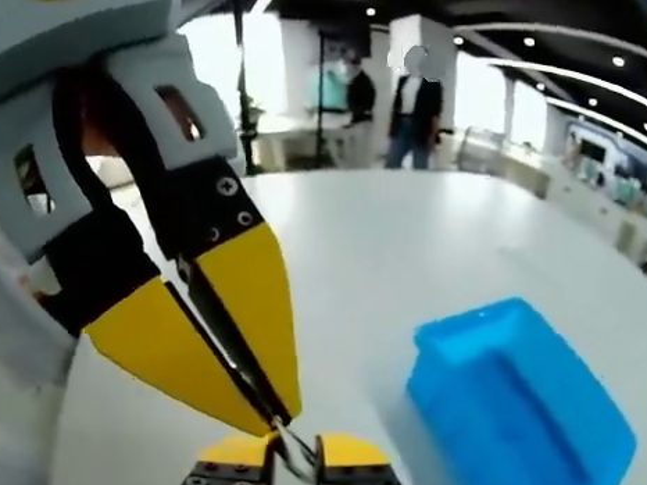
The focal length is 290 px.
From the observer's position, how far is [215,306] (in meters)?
0.07

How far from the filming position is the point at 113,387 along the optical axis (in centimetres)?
16.9

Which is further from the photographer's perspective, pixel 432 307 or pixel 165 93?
pixel 432 307

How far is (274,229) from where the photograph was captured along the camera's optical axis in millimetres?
427

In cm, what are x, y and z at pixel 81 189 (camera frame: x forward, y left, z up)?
(5.6, 6.0, 1.6)

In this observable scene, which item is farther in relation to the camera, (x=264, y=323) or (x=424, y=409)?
(x=424, y=409)

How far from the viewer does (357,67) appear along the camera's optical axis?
2633 mm

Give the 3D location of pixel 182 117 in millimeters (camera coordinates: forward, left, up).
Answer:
(77, 41, 40)

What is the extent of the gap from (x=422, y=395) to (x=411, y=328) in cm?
8.6

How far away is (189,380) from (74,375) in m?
0.22

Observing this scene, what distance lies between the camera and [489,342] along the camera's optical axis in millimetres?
213

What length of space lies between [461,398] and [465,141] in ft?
10.26

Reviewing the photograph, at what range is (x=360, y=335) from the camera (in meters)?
0.25

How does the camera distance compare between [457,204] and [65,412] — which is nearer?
[65,412]

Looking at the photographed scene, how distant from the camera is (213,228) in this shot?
2.91 inches

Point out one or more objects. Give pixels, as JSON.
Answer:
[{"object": "thin tweezers", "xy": [228, 357]}]

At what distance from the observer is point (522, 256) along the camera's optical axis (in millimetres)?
425

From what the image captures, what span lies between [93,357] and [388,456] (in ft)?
0.84
